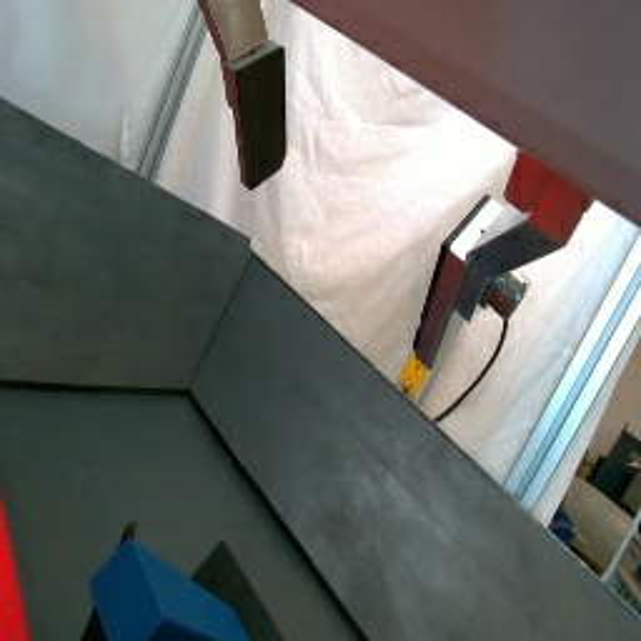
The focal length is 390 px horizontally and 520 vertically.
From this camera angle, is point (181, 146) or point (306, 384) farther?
point (181, 146)

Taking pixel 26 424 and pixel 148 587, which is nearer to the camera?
pixel 148 587

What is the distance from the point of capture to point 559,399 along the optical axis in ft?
1.602

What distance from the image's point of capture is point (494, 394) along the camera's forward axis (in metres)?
0.551

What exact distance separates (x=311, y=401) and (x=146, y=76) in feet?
2.703

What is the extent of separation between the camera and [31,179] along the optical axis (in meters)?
0.387

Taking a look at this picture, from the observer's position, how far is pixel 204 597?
0.735 ft

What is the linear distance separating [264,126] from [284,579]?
1.104 ft

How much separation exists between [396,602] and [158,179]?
870mm

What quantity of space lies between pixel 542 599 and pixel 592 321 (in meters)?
0.265

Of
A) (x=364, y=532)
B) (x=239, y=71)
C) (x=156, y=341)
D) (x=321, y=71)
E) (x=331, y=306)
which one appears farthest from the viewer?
(x=321, y=71)

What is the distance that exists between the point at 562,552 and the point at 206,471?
386 mm

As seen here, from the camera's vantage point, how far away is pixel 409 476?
1.496 ft

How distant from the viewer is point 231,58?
0.136 metres

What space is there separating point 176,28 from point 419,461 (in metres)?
0.943

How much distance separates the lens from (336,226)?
715mm

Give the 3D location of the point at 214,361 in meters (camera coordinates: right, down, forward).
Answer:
(-0.138, 0.040, 0.548)

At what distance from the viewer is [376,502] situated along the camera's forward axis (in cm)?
44.0

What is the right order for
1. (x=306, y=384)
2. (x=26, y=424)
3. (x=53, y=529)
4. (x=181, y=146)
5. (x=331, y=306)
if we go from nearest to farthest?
(x=53, y=529) → (x=26, y=424) → (x=306, y=384) → (x=331, y=306) → (x=181, y=146)

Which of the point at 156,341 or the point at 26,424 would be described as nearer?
the point at 26,424

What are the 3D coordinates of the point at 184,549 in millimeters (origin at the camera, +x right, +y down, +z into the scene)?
(-111, 147, 337)

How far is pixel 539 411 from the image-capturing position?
0.519m

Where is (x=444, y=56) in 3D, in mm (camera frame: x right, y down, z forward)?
(24, -36, 70)
